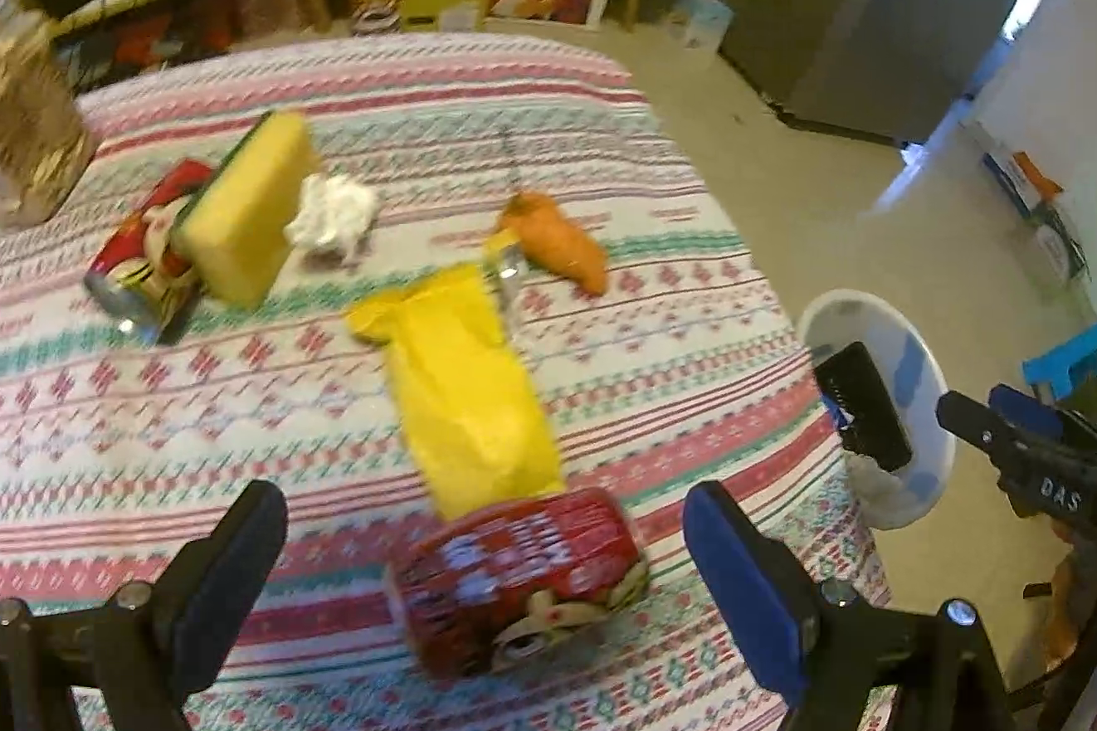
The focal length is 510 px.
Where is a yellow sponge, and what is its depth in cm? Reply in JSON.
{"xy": [231, 231], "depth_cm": 19.1}
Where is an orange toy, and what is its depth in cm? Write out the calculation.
Location: (553, 243)
Edges: (510, 200), (604, 292)
Size in the image = sqrt((604 - 510)**2 + (292 - 200)**2) = 132 px
Actual size ~ 6.9 cm
Depth = focal length * actual size / size in the image = 510 * 6.9 / 132 = 26.7 cm
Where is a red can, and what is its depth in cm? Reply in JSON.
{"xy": [138, 276], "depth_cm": 18.5}
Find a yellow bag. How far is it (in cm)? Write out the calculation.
Location: (480, 441)
Edges: (402, 421), (522, 366)
Size in the image = sqrt((522 - 402)**2 + (421 - 366)**2) = 132 px
Actual size ~ 5.5 cm
Depth = focal length * actual size / size in the image = 510 * 5.5 / 132 = 21.2 cm
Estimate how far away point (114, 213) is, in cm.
24.4
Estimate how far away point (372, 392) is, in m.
0.224
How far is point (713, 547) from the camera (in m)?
0.092
